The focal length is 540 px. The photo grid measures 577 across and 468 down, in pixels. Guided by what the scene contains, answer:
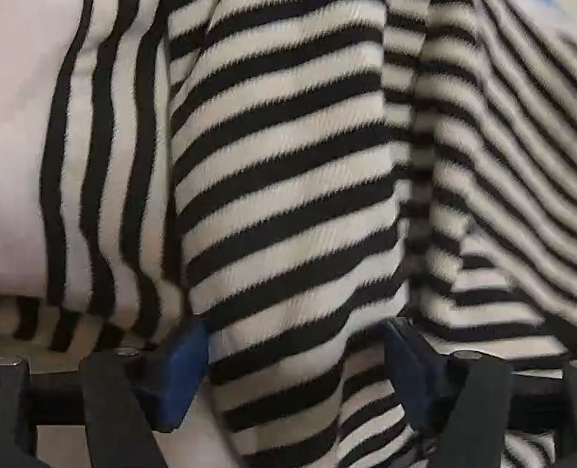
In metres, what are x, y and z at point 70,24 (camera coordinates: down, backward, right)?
(-0.065, -0.150, -0.069)

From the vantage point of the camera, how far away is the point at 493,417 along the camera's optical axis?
0.255ft

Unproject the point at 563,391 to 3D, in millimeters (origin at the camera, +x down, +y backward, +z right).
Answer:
(29, -84, 49)

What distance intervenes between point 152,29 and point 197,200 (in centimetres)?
6.3

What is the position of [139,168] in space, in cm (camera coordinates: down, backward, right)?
(-2.0, -16.0, -4.6)

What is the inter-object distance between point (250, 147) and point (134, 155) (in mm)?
39

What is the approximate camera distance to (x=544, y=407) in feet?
0.279

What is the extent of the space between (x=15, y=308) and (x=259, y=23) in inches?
4.64

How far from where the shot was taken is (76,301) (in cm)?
15.3

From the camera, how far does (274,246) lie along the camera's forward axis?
0.481 feet

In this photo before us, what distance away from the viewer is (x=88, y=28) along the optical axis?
0.152 meters

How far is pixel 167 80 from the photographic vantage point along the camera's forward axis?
166 mm

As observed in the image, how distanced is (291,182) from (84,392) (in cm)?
8.4

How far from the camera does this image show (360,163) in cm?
15.2

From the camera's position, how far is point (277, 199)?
14.7 cm

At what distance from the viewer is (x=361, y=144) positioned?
0.152 metres

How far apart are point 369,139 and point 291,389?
7.5 centimetres
